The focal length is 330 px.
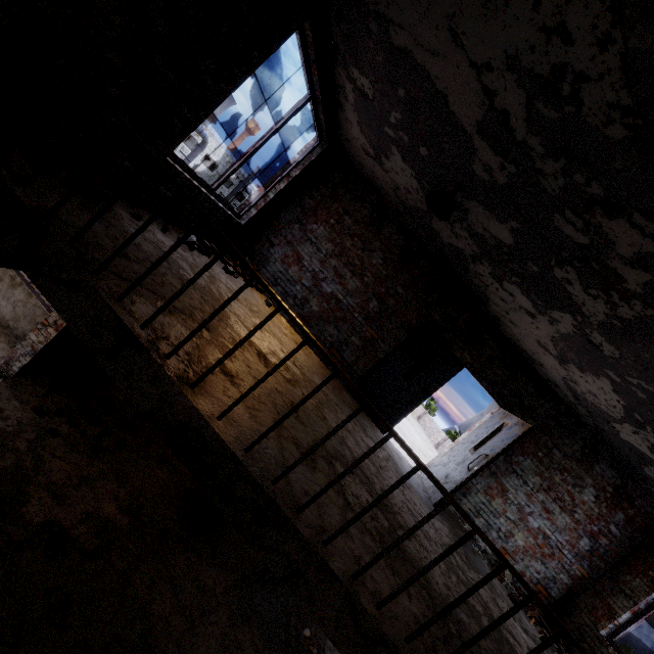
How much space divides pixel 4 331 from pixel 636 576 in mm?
12333

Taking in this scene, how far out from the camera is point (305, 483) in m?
2.45

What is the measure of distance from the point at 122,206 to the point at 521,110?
3956 millimetres

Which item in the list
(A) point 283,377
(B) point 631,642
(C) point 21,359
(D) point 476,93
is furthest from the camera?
(B) point 631,642

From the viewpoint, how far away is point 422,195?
5.18 metres

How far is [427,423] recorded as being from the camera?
18750 mm

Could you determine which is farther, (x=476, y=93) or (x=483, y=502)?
(x=483, y=502)

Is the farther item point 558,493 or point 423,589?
point 558,493

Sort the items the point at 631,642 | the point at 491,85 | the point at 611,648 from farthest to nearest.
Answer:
the point at 631,642 → the point at 611,648 → the point at 491,85

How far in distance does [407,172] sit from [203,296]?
11.8 feet

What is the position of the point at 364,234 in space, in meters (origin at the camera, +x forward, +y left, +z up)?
(6.86, -0.78, 1.94)

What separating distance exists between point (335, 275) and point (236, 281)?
2152mm

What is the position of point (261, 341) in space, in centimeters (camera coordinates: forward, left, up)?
(425, 86, -19)

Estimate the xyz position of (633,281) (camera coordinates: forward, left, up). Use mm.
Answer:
(2957, -2768, 411)

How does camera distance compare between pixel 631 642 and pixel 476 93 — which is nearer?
pixel 476 93

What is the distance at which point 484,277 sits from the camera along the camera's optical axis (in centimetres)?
547

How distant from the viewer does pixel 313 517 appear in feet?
7.22

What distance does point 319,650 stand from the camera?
617 cm

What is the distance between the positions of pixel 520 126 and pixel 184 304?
10.9ft

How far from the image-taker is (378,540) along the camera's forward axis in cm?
280

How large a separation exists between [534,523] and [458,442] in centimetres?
223

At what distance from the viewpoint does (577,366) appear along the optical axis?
503cm

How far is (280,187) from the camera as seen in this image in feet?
20.6
